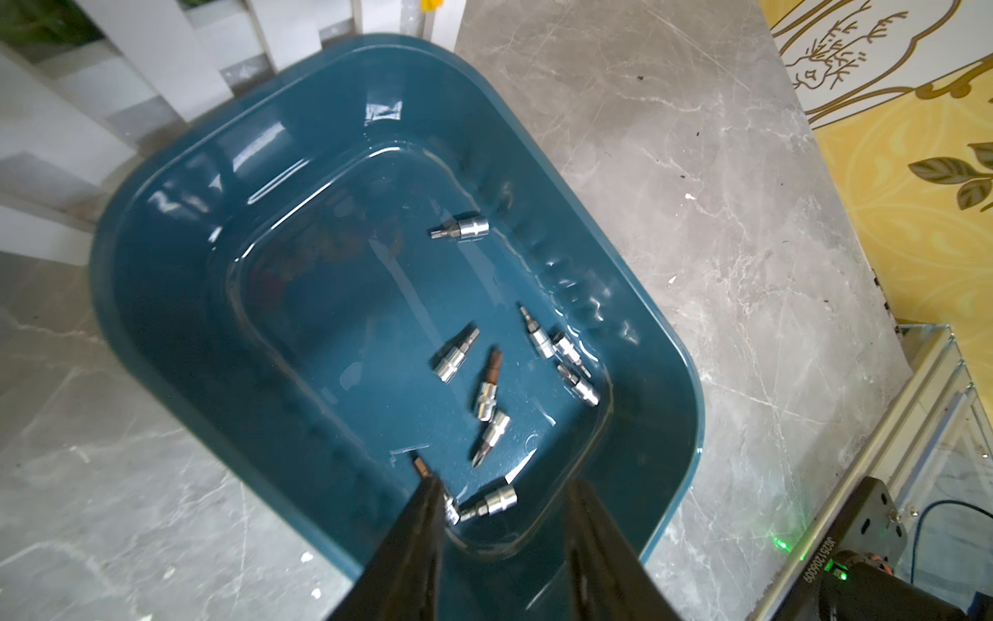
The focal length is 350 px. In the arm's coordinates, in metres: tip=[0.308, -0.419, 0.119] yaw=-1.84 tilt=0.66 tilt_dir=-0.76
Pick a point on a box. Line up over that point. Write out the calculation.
Box: at (161, 280)
Where the gripper would land: (434, 415)
Offset right in the picture: about -0.108 m
Offset up in the picture: about 0.061 m
Picture right, in the arm's axes = (cos(yaw), sin(yaw)) = (cos(-1.84), sin(-1.84)) = (-0.266, -0.964)
Picture up, in the arm's axes = (-sin(yaw), cos(yaw)) = (0.964, -0.266)
Move = offset right * picture right + offset up * picture up = -0.108 * (-0.266, -0.964) + 0.061 * (0.964, -0.266) = (0.088, 0.088) m
Target = tip + move = (0.308, -0.419) + (0.088, 0.088) = (0.396, -0.331) m
Distance to move = sqrt(0.088^2 + 0.088^2) = 0.124 m
Lined up already (within 0.02 m)? 0.124 >= 0.02, so no
